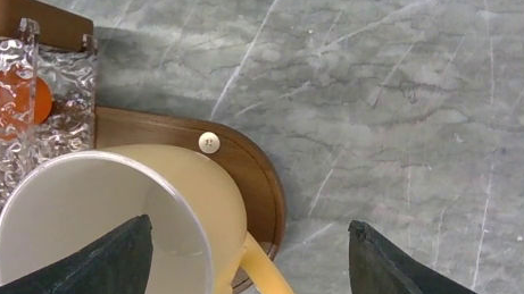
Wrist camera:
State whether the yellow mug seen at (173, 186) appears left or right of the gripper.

Pretty sure it's left.

